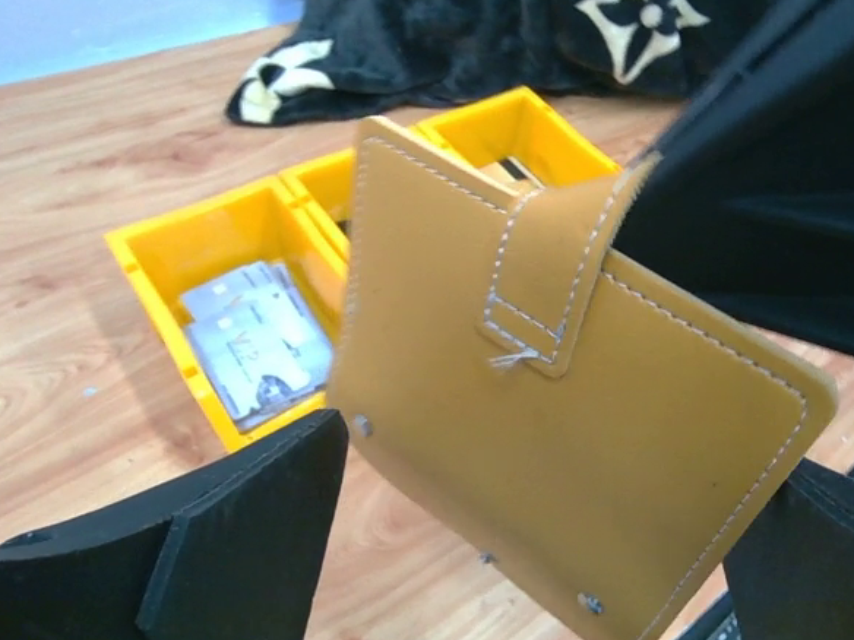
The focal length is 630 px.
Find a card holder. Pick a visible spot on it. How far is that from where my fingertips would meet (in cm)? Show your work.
Where the fingertips would meet: at (515, 417), depth: about 14.9 cm
Card holder: at (575, 421), depth: about 11.5 cm
Ahead = object depth - fingertip depth = 11.5 - 14.9 = -3.4 cm
Right of the fingertips: about 1.1 cm
Down from the fingertips: about -0.3 cm
Straight-line distance = sqrt(ahead^2 + right^2 + down^2) = sqrt((-3.4)^2 + 1.1^2 + (-0.3)^2) = 3.6 cm
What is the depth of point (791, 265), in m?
0.098
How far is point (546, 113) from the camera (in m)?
0.551
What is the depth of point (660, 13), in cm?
60.2
